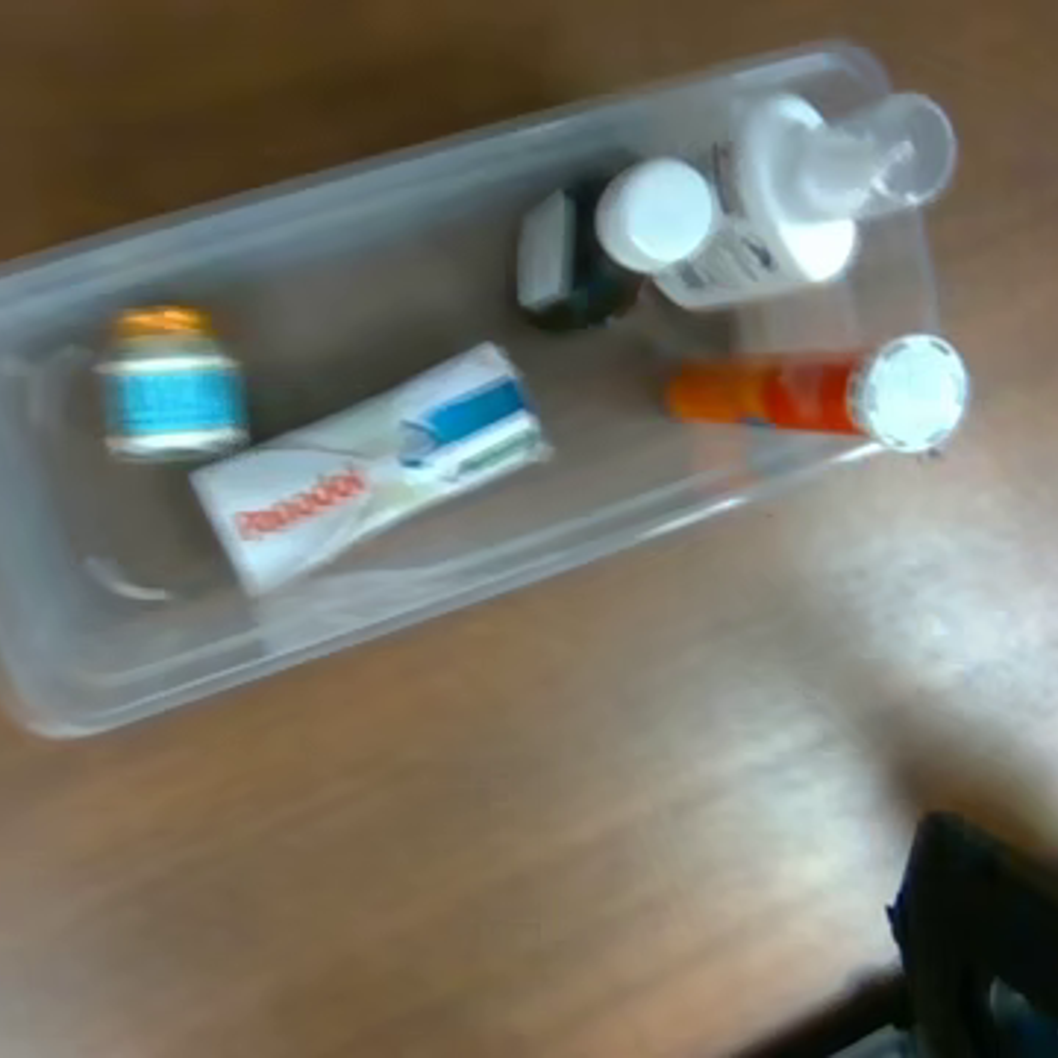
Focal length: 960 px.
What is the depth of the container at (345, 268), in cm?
37.5
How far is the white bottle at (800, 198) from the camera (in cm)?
30.0
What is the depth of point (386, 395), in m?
0.347
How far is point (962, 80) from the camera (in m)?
0.416
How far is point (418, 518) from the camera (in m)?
0.389
